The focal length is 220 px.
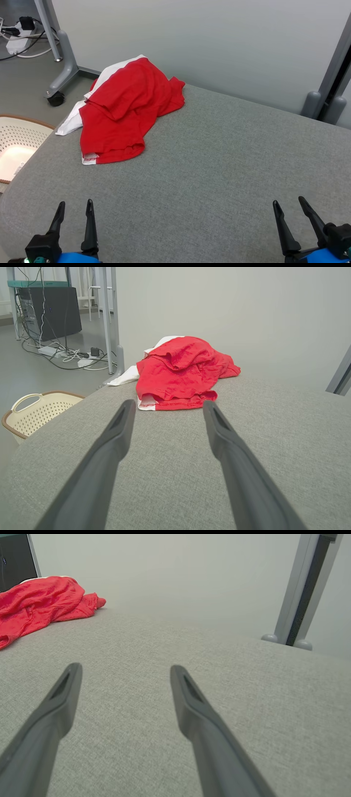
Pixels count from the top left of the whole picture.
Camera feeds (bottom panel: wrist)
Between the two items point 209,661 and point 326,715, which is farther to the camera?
point 209,661

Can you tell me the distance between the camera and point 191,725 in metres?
0.08

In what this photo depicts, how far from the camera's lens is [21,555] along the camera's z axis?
1564mm

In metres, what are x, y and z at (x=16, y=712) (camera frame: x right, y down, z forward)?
(-0.170, 0.051, 0.211)

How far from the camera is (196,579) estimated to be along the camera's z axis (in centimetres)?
65.7

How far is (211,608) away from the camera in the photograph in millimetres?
681

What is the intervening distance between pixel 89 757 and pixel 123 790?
4.0cm

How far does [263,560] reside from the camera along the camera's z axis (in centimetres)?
57.0

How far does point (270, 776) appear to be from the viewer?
0.594 ft

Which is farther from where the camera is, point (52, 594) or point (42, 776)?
point (52, 594)

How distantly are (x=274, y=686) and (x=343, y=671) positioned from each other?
0.11m

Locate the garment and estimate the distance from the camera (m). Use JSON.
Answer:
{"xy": [20, 614], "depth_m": 0.382}

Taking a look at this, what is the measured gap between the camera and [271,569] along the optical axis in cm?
57.4

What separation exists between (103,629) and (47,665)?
0.433 ft

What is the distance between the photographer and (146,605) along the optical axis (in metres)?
0.77

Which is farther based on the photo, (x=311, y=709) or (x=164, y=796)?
(x=311, y=709)

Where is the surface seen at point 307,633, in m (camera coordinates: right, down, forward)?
(0.322, -0.081, 0.618)

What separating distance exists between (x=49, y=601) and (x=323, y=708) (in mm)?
460
